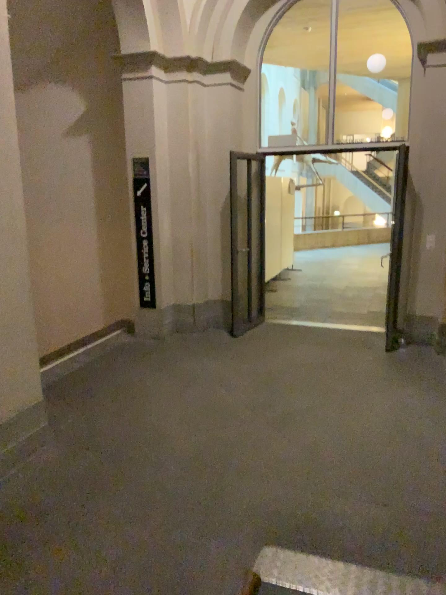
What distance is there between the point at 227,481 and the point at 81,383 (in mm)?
2045

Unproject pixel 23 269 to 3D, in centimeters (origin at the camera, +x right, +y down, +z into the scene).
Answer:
(-128, -17, 315)

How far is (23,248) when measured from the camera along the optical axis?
315cm

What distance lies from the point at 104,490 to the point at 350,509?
142 centimetres

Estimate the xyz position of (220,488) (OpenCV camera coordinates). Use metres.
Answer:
(-0.02, 1.14, 2.94)

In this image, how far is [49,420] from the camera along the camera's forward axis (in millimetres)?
3768

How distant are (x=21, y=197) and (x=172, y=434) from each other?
6.27 feet

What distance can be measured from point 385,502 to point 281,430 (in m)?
0.99

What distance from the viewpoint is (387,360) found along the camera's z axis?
500cm

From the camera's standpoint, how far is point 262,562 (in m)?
2.33

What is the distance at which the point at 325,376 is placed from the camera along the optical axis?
463 cm

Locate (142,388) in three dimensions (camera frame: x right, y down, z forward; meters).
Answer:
(-0.73, 0.82, 4.42)

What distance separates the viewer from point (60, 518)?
270 centimetres

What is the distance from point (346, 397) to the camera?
4.17 metres

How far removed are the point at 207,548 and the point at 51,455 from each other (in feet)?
4.51

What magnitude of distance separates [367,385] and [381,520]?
185 centimetres

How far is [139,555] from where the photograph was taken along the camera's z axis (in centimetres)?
241

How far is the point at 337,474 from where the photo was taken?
3070 mm
